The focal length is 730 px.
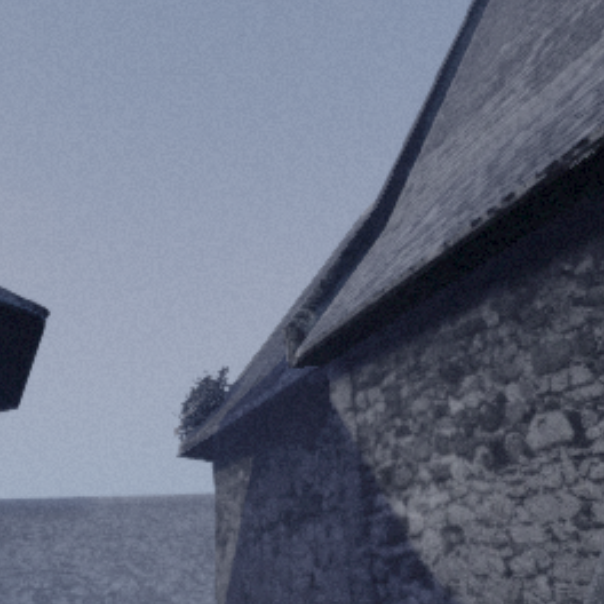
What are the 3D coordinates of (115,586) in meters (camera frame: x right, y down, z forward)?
(-7.59, 11.08, 32.14)

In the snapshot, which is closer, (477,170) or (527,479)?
(527,479)

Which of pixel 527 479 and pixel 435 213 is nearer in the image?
pixel 527 479

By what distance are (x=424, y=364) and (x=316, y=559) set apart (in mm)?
4073

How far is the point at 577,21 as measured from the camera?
6.15m

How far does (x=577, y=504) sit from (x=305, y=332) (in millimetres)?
3560

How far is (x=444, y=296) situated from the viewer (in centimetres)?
580

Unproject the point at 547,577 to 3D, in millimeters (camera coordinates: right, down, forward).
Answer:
(1451, 1558, 4755)

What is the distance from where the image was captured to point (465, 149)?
716 cm

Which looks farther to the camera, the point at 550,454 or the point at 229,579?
the point at 229,579

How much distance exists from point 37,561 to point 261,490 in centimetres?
2495

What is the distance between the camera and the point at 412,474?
20.2ft

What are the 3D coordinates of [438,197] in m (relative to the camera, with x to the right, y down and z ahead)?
(1.25, -1.00, 6.67)

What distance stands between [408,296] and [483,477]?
1.39 metres

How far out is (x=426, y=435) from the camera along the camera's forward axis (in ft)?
19.6

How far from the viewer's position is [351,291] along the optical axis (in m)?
7.19

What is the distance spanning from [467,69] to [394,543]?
5793 millimetres

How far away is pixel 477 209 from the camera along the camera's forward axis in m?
4.90

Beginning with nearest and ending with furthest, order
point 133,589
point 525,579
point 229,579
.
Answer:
point 525,579
point 229,579
point 133,589

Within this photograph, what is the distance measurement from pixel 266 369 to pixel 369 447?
4838mm

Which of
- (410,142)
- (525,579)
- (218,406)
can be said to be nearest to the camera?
(525,579)

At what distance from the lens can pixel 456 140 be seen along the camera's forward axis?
7673 millimetres

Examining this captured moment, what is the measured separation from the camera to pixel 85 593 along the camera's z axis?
3146 cm
